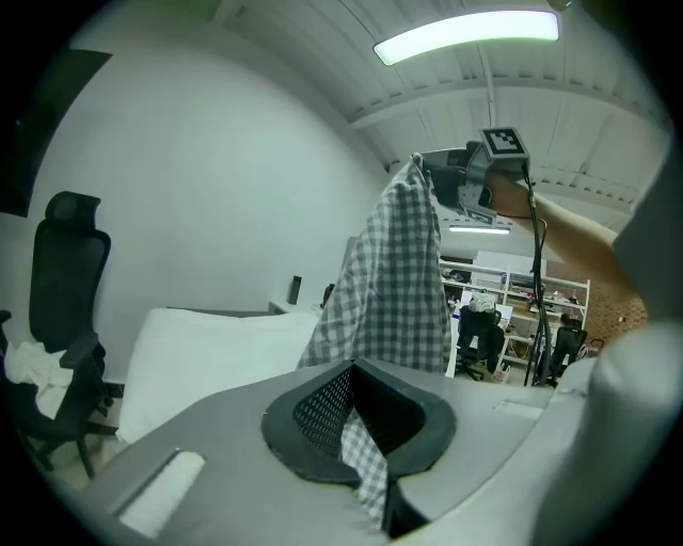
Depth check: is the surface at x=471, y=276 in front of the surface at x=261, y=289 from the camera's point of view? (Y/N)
N
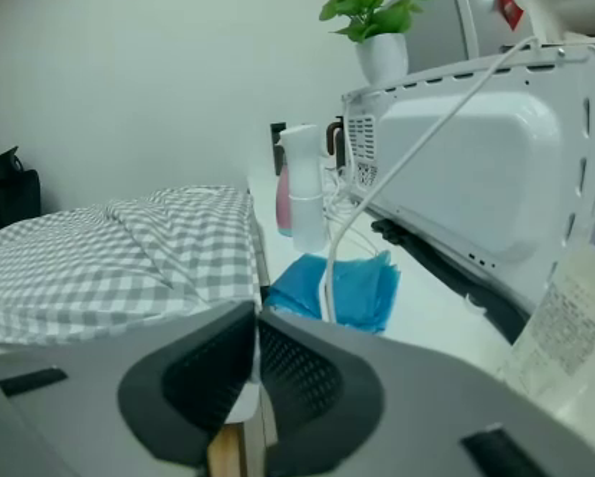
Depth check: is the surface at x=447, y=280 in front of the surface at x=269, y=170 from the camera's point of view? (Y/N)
Y
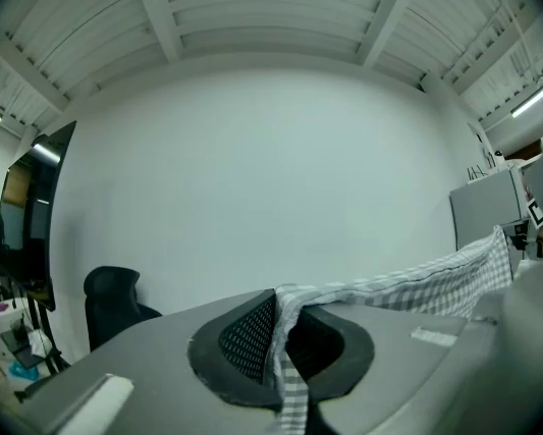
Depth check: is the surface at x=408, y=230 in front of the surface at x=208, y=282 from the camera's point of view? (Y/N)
N
